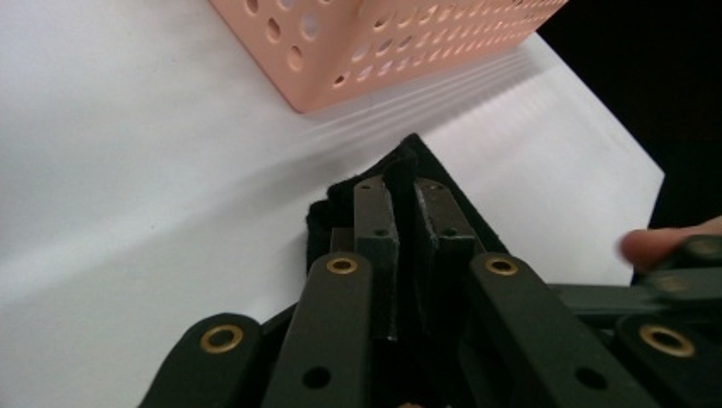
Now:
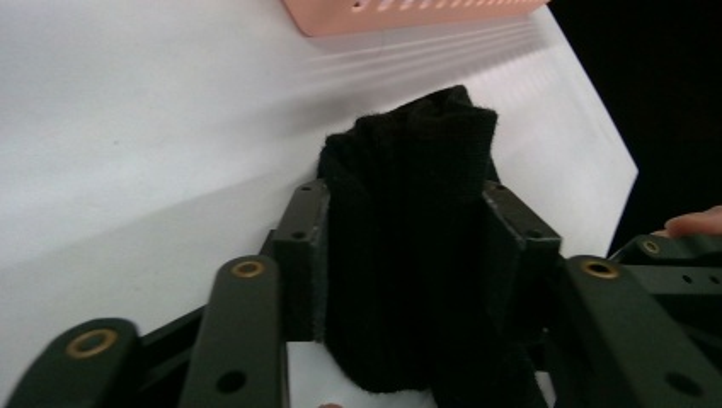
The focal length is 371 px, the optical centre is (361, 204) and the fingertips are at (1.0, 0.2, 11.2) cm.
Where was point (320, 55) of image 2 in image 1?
[314, 126]
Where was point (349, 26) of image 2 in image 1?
[335, 98]
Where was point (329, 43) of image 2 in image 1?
[321, 114]
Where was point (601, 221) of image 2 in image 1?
[624, 230]
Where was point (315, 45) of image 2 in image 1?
[309, 118]
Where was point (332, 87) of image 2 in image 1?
[326, 151]
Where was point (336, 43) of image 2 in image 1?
[327, 113]
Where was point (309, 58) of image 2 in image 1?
[304, 131]
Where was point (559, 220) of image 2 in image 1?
[572, 235]
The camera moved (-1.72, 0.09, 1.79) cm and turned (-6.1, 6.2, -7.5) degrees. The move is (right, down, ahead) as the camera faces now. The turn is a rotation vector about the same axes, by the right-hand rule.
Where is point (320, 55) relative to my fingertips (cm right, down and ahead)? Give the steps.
Same point in image 1: (314, 126)
Lens distortion: small
Without the rotation = (314, 126) rotated by (6.1, -6.2, 7.5) degrees = (284, 73)
Parallax in x = 284 - 320 = -36 px
Pixels from centre = 284 - 361 = -77 px
Depth = (focal length * move right - pixels from centre * move ahead) / parallax = (371 * (-1.72) - (-77) * 1.79) / (-36) = (-638.12 - (-137.83)) / (-36) = -500.29 / (-36) = 13.9 cm
Right of the camera = (x - centre x) * depth / focal length = (320 - 361) * 13.9 / 371 = -1.5 cm
Down from the camera = (y - centre y) * depth / focal length = (55 - 204) * 13.9 / 371 = -5.6 cm
From the fingertips = (right, down, depth) - fingertips = (-1.5, -5.6, 13.9) - (1.0, 0.2, 11.2) = (-2.5, -5.8, 2.7) cm
If I closed now, would that point be between the fingertips? no
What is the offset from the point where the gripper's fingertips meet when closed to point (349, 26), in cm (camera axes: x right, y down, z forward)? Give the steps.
Same point in image 1: (335, 98)
Lens distortion: small
Without the rotation = (335, 98) rotated by (6.1, -6.2, 7.5) degrees = (310, 47)
Parallax in x = 310 - 349 = -39 px
Pixels from centre = 310 - 361 = -51 px
Depth = (focal length * move right - pixels from centre * move ahead) / parallax = (371 * (-1.72) - (-51) * 1.79) / (-39) = (-638.12 - (-91.29)) / (-39) = -546.83 / (-39) = 14.0 cm
Right of the camera = (x - centre x) * depth / focal length = (349 - 361) * 14.0 / 371 = -0.5 cm
Down from the camera = (y - centre y) * depth / focal length = (26 - 204) * 14.0 / 371 = -6.7 cm
From the fingertips = (right, down, depth) - fingertips = (-0.5, -6.7, 14.0) - (1.0, 0.2, 11.2) = (-1.5, -6.9, 2.8) cm
If I closed now, would that point be between the fingertips? no
